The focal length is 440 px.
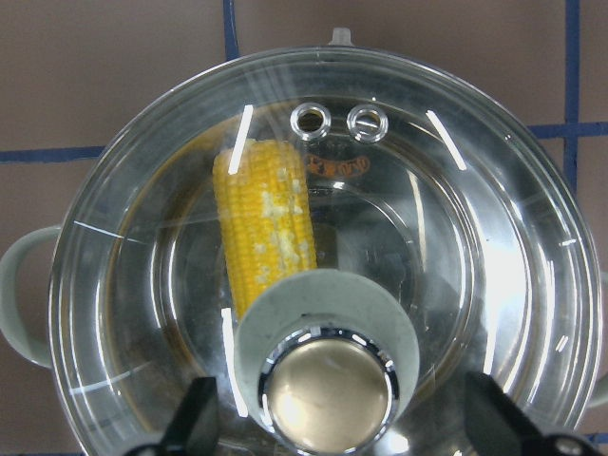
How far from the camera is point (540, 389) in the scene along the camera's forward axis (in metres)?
0.205

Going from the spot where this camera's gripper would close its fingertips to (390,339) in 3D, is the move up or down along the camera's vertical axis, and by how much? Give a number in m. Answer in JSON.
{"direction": "up", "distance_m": 0.021}

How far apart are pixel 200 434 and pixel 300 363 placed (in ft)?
0.112

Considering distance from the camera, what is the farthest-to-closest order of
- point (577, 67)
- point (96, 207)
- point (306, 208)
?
point (577, 67), point (306, 208), point (96, 207)

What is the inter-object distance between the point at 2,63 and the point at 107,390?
26.2cm

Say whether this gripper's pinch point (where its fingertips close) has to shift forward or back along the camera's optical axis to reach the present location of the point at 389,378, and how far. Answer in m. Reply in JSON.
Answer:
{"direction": "back", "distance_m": 0.025}

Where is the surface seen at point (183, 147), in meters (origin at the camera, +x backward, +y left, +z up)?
(-0.202, 0.058, 0.036)

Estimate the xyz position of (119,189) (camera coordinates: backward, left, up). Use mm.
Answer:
(-198, 86, 16)

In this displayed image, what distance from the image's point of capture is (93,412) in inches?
7.82

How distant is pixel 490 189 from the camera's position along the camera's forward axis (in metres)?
0.204

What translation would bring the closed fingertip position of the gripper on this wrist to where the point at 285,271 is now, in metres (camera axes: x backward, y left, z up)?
(-0.070, 0.023, 0.036)

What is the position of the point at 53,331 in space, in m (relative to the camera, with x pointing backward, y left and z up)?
(-0.196, 0.114, -0.047)

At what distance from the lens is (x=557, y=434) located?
0.348 feet

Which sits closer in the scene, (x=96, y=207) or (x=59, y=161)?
(x=96, y=207)

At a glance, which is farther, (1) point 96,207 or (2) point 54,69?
(2) point 54,69

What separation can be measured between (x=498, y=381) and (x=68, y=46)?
353 millimetres

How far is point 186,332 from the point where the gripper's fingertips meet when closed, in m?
0.110

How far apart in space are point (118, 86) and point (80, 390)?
21.6 cm

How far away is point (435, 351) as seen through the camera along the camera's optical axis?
0.827 feet

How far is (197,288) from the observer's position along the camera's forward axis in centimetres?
23.6

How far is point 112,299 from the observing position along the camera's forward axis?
0.209 meters

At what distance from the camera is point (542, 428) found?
203 millimetres

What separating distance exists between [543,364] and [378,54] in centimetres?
16.0

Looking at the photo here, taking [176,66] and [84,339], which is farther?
[176,66]

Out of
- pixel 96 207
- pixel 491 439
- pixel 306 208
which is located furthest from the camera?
pixel 306 208

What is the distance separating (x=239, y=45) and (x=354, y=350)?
25.4 centimetres

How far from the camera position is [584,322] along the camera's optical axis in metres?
0.194
